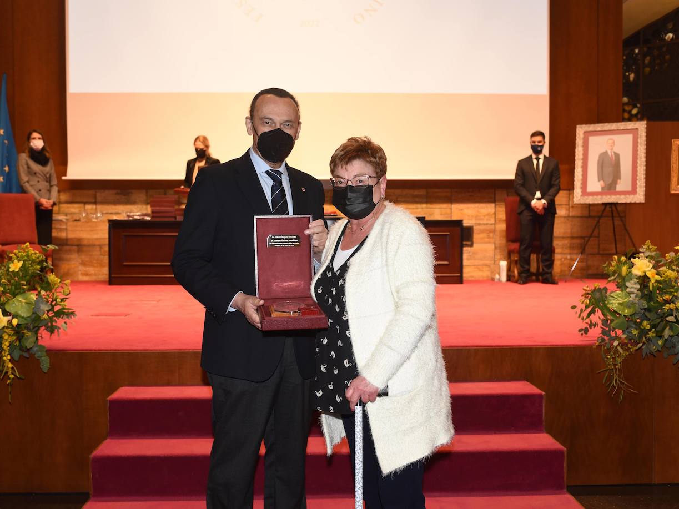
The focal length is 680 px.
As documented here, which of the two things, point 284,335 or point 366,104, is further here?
point 366,104

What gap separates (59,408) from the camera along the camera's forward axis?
320 centimetres

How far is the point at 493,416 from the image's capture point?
3197 millimetres

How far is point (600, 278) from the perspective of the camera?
7.58 m

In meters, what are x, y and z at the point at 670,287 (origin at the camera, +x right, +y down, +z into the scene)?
(1.50, 0.15, 3.13)

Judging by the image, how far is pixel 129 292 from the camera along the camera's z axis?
6126 millimetres

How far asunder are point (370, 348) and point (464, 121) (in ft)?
20.0

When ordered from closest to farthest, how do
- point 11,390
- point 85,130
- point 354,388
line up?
point 354,388 → point 11,390 → point 85,130

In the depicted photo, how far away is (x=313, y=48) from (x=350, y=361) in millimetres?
5984

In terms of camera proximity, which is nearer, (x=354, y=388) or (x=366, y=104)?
(x=354, y=388)

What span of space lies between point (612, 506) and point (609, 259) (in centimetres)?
513

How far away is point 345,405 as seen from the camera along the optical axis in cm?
181

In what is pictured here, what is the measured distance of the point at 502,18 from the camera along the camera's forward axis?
7.35 metres

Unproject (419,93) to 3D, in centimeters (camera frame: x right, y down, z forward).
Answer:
(86, -173, 738)

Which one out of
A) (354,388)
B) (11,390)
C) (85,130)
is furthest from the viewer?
(85,130)

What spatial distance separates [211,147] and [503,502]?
5.44 meters

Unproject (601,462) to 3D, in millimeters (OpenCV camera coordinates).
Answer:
(1256, 995, 3311)

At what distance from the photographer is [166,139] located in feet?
24.2

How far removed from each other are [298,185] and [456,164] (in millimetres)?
5725

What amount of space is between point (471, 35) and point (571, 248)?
2600 mm

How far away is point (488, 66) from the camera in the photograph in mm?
7383

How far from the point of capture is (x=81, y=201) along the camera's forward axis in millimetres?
7526

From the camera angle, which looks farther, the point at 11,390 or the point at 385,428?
the point at 11,390
